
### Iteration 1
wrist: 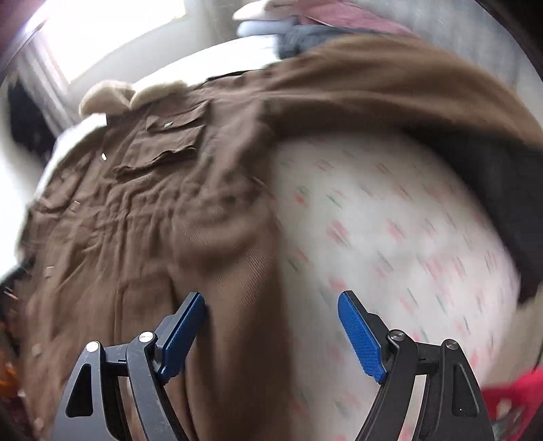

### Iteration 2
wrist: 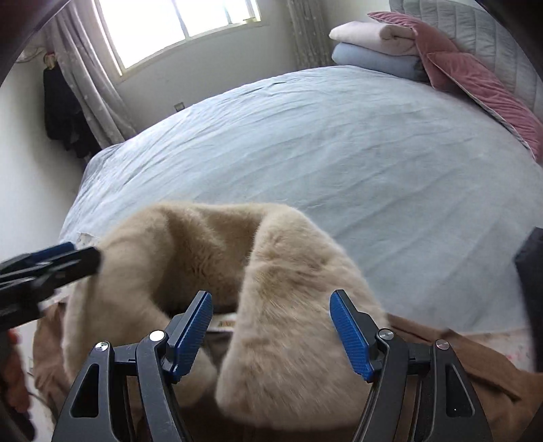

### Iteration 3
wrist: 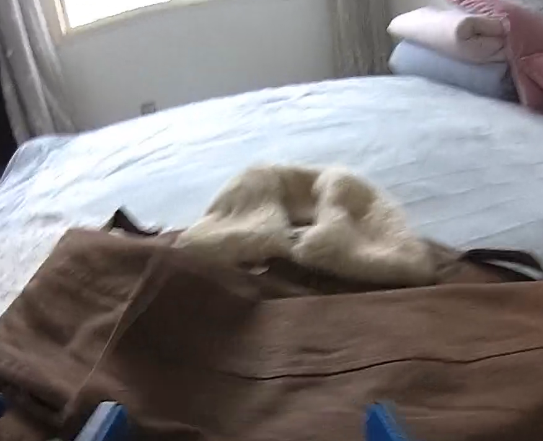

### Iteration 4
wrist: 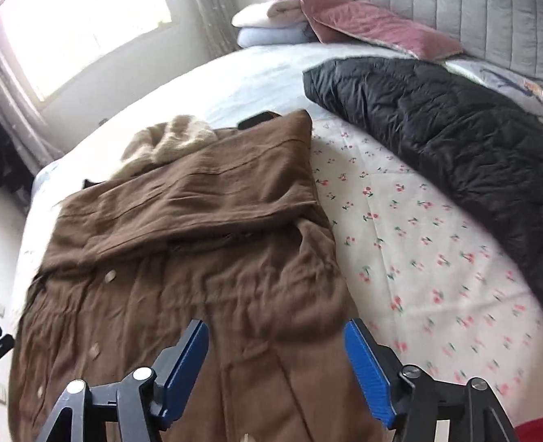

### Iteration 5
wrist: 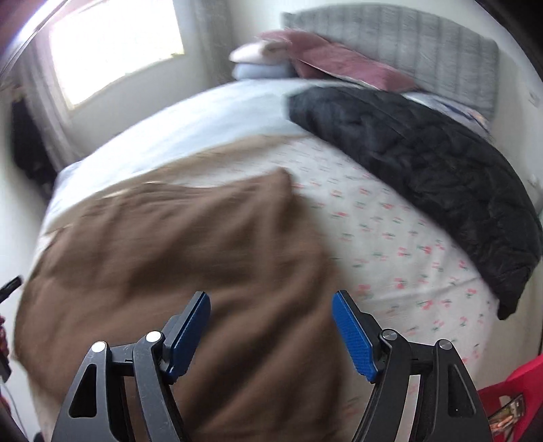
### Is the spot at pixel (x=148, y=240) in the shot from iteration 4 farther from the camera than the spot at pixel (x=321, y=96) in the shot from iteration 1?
Yes

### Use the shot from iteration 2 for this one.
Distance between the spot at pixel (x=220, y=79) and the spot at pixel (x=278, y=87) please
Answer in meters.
Approx. 1.314 m

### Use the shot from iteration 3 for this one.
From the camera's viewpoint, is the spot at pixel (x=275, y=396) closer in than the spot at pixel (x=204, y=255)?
Yes

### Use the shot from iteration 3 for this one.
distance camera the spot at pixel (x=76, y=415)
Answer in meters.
Approx. 0.200 m

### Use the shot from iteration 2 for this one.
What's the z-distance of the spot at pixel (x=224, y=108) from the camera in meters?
Approx. 0.599 m

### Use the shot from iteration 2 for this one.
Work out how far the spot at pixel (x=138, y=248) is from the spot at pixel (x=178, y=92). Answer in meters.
Approx. 1.999 m

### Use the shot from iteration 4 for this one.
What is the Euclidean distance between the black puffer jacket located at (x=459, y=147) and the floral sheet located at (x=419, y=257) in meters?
Approx. 0.146 m

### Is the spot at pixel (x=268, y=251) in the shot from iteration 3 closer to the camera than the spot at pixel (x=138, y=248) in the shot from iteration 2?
No

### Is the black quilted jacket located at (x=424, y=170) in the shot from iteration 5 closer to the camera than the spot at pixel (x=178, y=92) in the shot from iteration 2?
Yes

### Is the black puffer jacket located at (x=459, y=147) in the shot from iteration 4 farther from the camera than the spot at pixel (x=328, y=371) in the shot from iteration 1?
Yes

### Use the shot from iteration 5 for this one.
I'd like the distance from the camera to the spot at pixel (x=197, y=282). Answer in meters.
Approx. 0.163 m

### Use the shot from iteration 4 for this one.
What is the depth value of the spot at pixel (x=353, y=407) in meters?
Approx. 0.120 m

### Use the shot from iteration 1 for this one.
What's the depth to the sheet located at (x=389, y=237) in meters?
Approx. 0.134 m

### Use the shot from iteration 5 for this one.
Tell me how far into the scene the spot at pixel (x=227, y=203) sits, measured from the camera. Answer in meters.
Approx. 0.224 m

